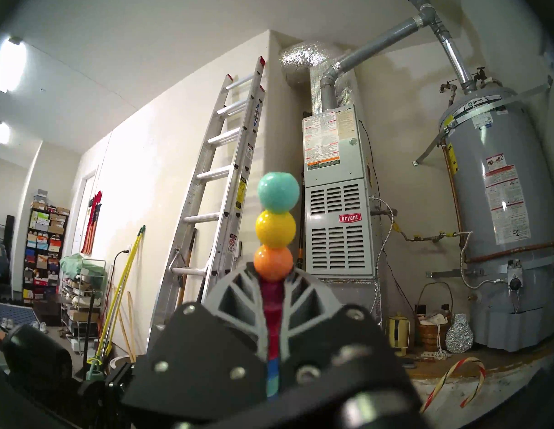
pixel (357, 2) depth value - 1549mm
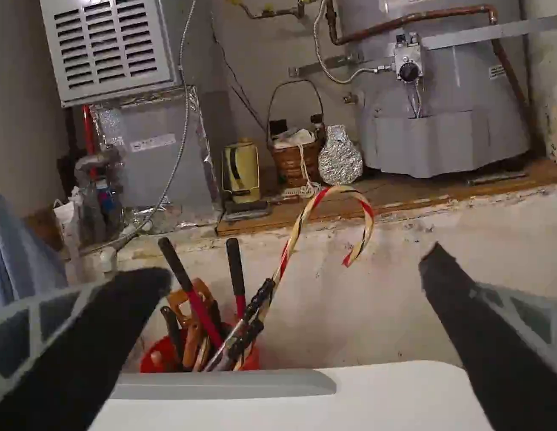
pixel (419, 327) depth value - 1316mm
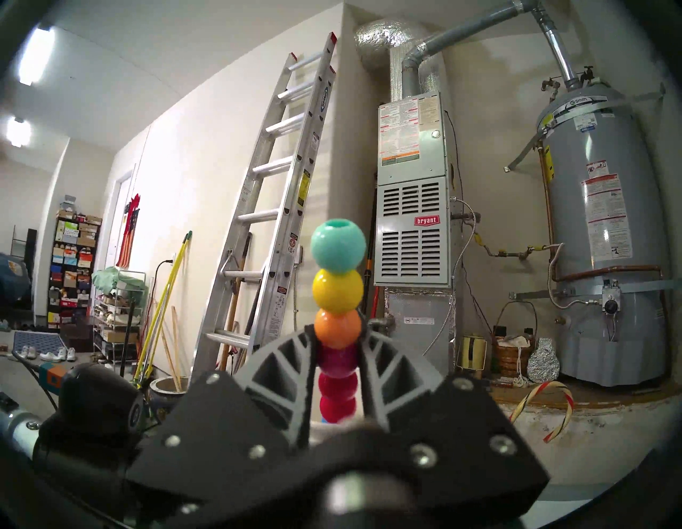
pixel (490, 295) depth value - 1631mm
